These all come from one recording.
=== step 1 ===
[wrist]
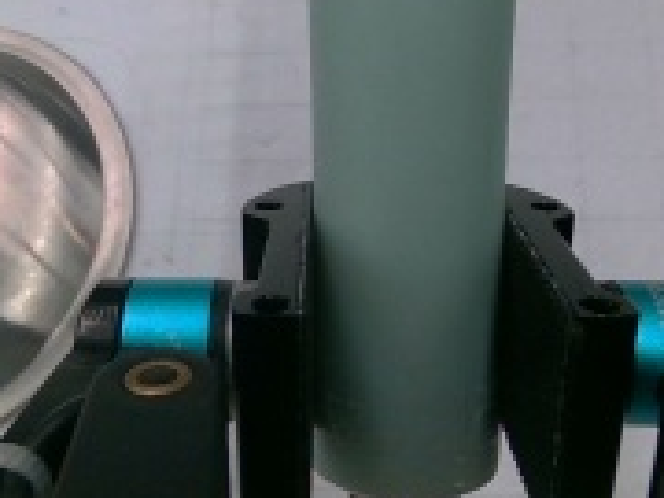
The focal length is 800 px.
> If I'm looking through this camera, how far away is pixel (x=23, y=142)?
26.2cm
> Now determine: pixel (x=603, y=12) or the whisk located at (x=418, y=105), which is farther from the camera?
pixel (x=603, y=12)
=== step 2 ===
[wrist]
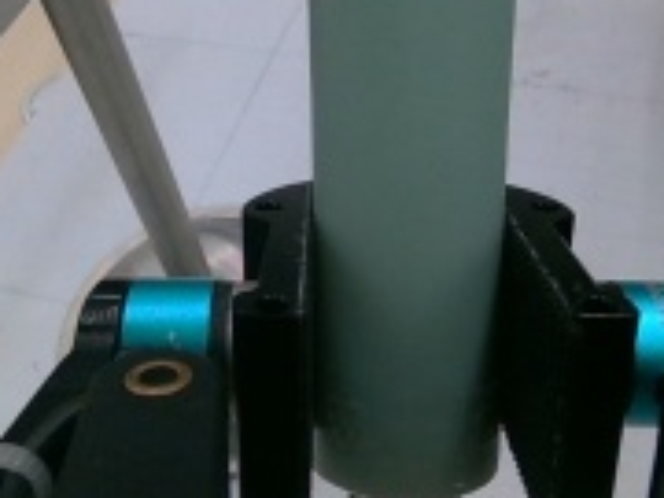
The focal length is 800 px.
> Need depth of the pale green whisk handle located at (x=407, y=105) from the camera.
8.3cm
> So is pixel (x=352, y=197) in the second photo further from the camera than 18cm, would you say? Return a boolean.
false
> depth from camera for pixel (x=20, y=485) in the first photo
6.5cm
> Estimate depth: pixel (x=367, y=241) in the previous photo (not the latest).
8.9cm
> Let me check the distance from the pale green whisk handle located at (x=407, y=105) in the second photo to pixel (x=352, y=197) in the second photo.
1.2cm
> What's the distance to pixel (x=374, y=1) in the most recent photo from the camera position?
8.1cm
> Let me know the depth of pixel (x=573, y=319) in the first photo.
7.7cm
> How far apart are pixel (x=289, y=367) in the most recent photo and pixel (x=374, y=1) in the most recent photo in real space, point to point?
3.8cm
